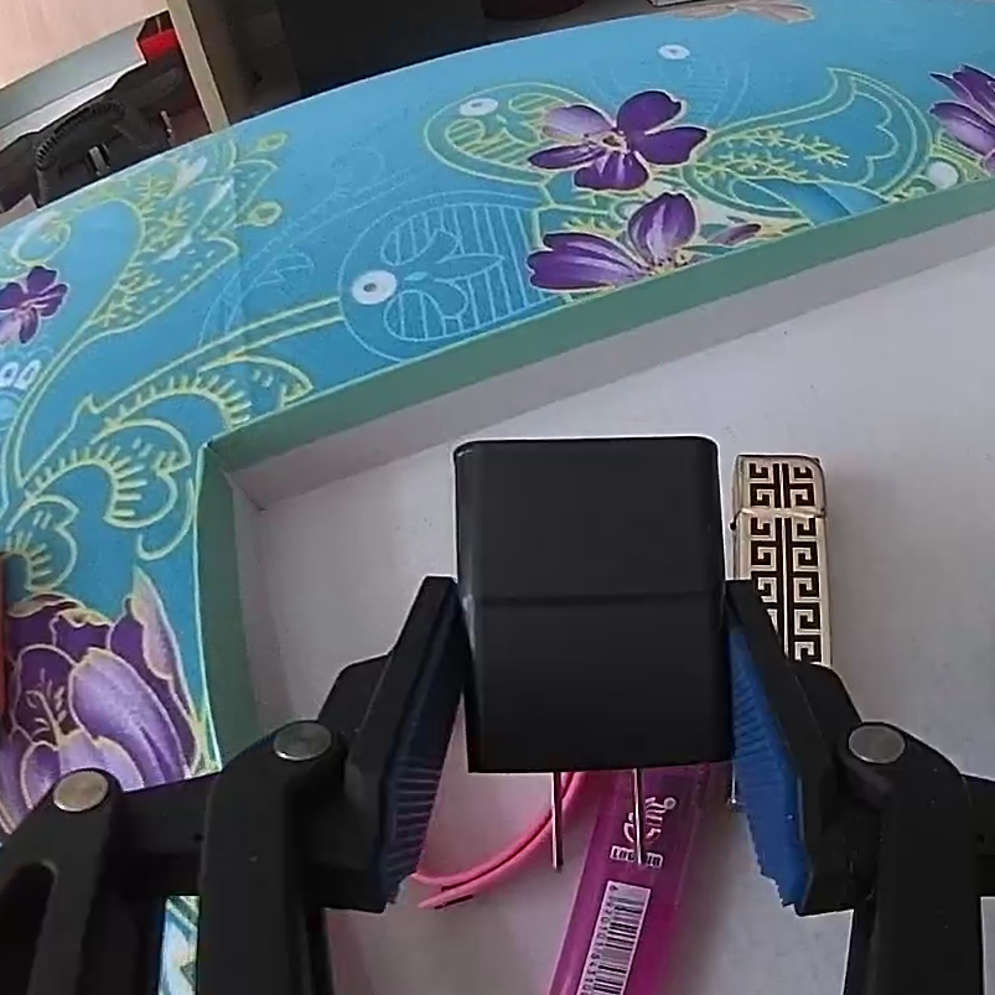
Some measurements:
> What does the black charger block measure across?
For the black charger block, the width is 3.7 centimeters.
> Estimate how far from the lens the black charger block is.
The distance from the camera to the black charger block is 10.3 centimeters.
> Of the pink case and the patterned lighter, which is a longer way from the camera?
Of the pink case and the patterned lighter, the one sitting further away is the patterned lighter.
> Report the depth value at the white tray.
The white tray has a depth from the camera of 19.8 centimeters.
